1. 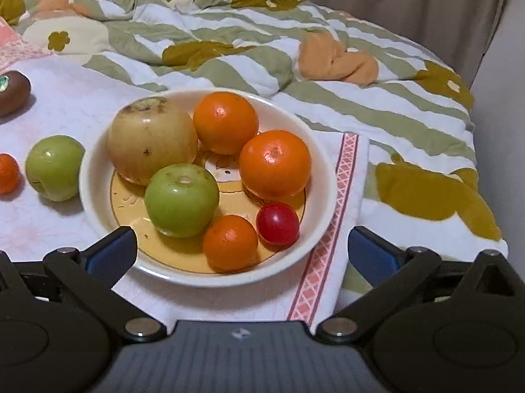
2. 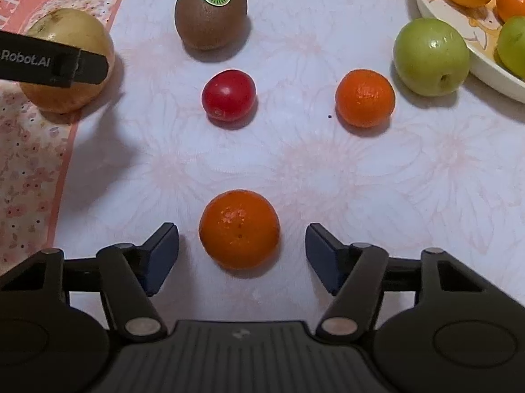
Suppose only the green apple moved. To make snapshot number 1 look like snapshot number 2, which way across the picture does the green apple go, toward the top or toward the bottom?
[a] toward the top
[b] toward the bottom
a
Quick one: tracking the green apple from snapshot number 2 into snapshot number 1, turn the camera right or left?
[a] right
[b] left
b
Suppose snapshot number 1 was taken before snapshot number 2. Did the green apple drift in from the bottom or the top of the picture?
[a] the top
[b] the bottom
b
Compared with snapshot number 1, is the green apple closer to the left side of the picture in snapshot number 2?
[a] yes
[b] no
b
